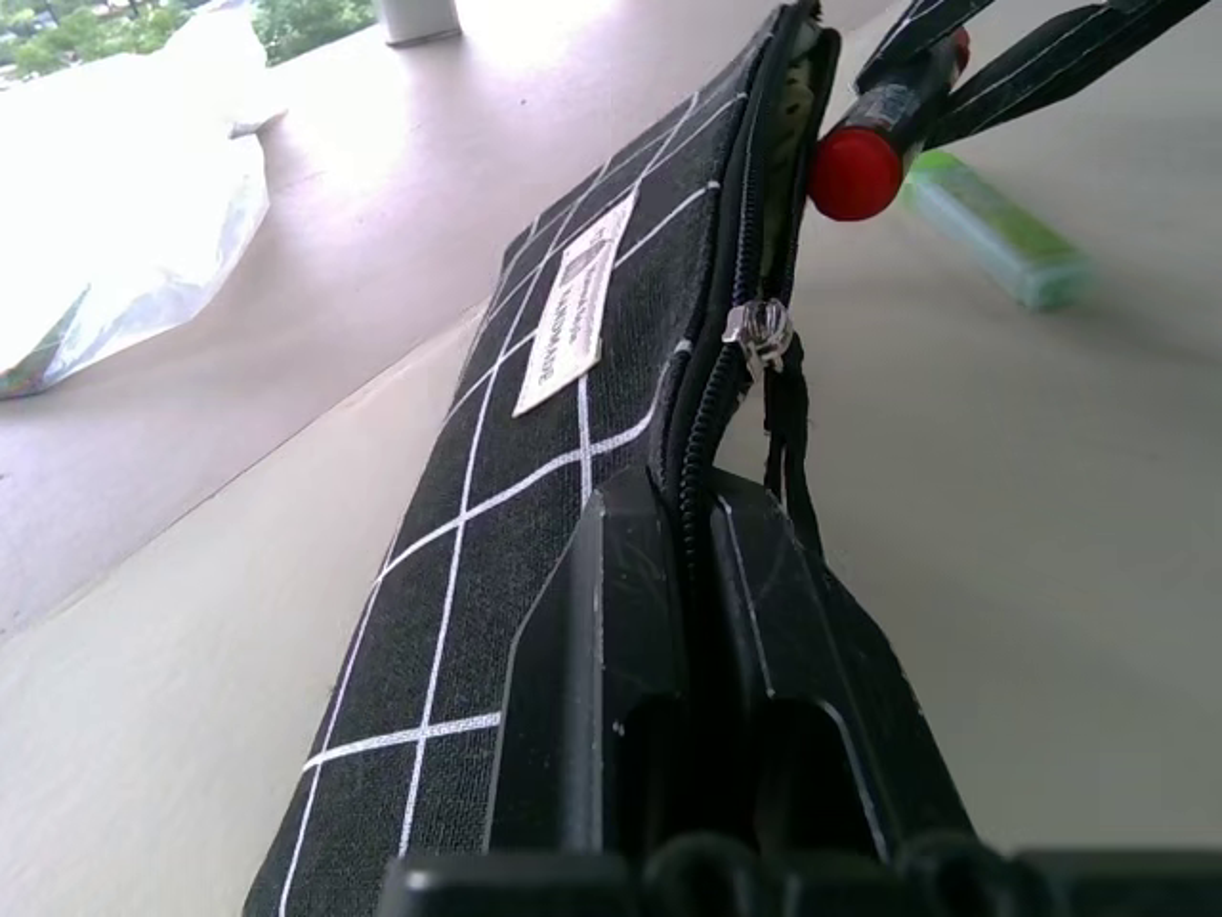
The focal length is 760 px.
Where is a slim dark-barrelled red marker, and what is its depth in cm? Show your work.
Location: (863, 157)
Edges: (858, 101), (924, 138)
Span in pixels = sqrt((924 - 858)^2 + (138 - 101)^2) = 76 px
Actual span ≈ 1.5 cm
Distance from the camera = focal length * actual span / span in pixels = 760 * 1.5 / 76 = 15.0 cm
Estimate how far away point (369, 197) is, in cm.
33.8
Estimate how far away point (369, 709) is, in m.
0.136
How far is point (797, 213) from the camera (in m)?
0.129
